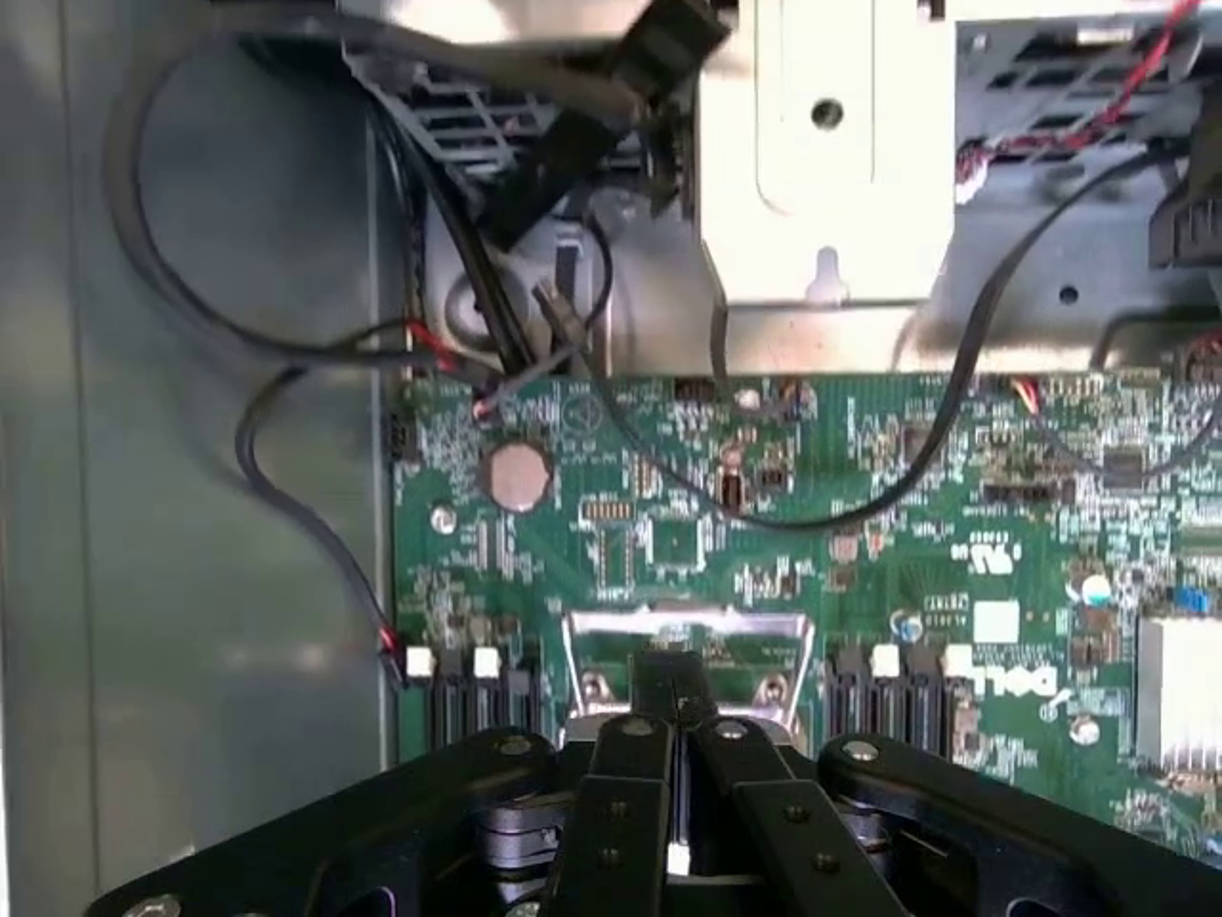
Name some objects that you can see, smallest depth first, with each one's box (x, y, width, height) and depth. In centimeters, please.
- black cable: [103, 4, 542, 363], 14.4 cm
- red wire: [407, 321, 47, 50], 19.4 cm
- black cable: [1027, 394, 195, 91], 20.3 cm
- silver heat sink: [1136, 619, 86, 155], 21.1 cm
- green circuit board: [393, 371, 829, 485], 22.4 cm
- silver coin cell battery: [479, 441, 75, 73], 22.9 cm
- black plastic connector: [384, 405, 38, 59], 23.0 cm
- black cable: [374, 97, 161, 279], 23.9 cm

